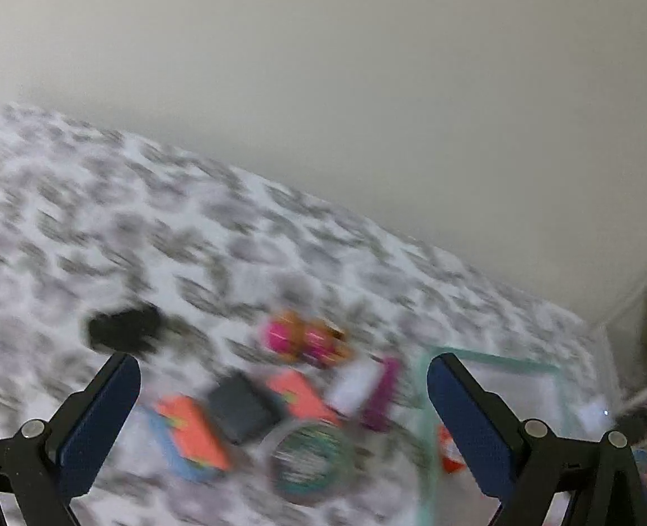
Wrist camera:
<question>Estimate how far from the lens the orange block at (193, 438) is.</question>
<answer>Estimated at 22.0 cm.</answer>
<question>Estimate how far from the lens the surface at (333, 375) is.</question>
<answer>Estimated at 31.9 cm.</answer>
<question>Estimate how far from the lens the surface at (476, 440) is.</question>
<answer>Estimated at 7.7 cm.</answer>
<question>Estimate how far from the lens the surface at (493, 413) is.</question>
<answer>Estimated at 7.5 cm.</answer>
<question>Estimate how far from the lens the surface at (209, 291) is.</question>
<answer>Estimated at 33.5 cm.</answer>
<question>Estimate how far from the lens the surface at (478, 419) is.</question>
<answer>Estimated at 7.8 cm.</answer>
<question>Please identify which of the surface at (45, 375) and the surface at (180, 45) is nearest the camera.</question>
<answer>The surface at (45, 375), by the look of it.</answer>
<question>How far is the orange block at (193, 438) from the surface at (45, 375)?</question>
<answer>Roughly 14.7 cm in a straight line.</answer>
